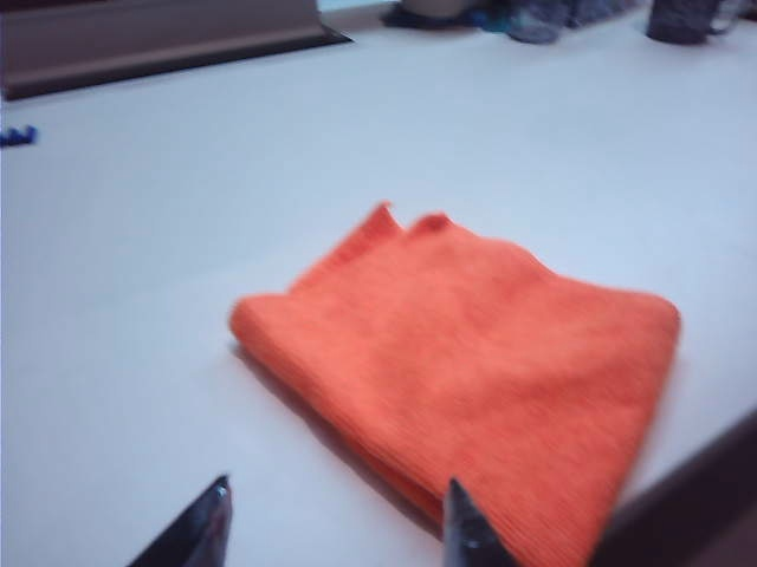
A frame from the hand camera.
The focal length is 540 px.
how far forward must the claw go to be level with the cloth near column 473, row 367
In cm, please.
about 12.5cm
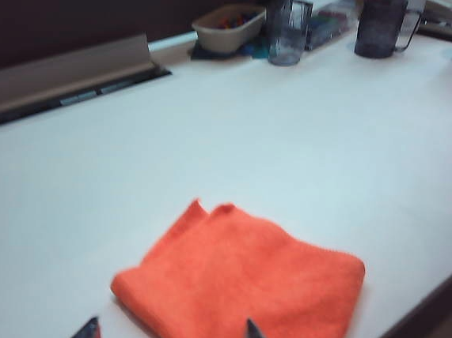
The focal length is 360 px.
how far forward must the claw go to be level with the orange cloth near column 249, row 291
In cm, please.
about 15.6cm
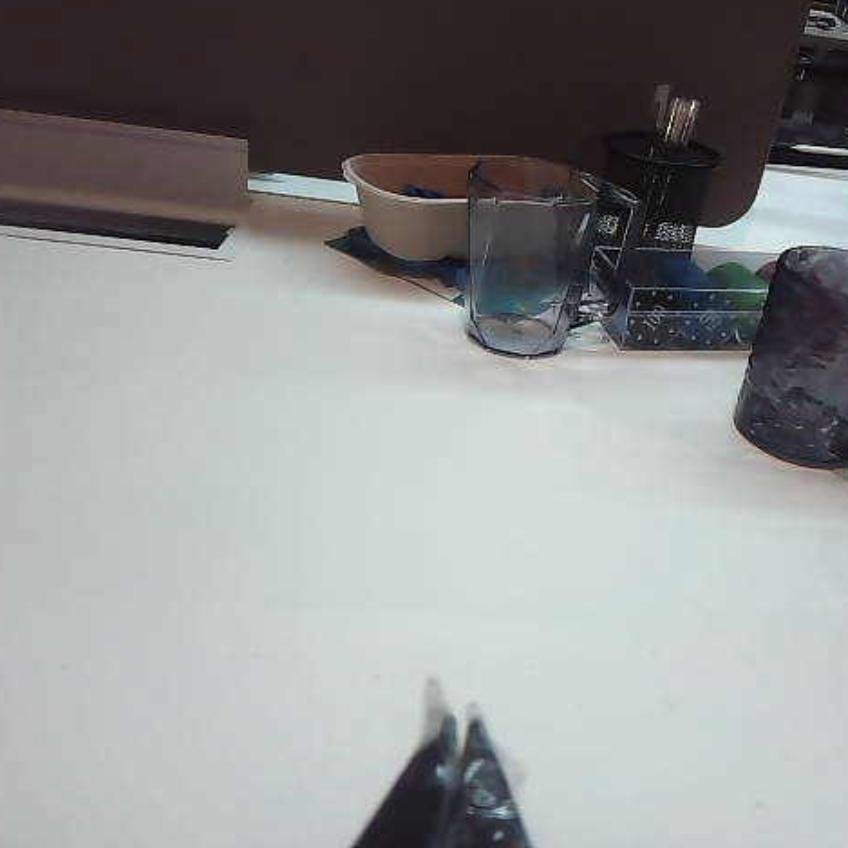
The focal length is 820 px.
how far forward must the claw go to be level with the dark mug near column 830, row 358
In cm, please.
about 29.6cm
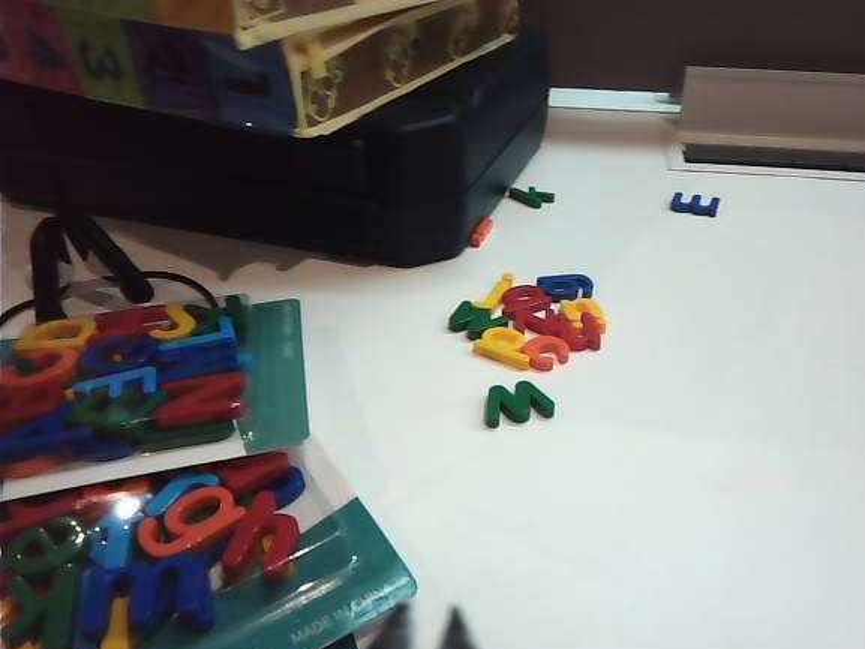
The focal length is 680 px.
how far forward must the claw go to be level with the single blue letter near column 693, row 204
In cm, please.
about 41.7cm
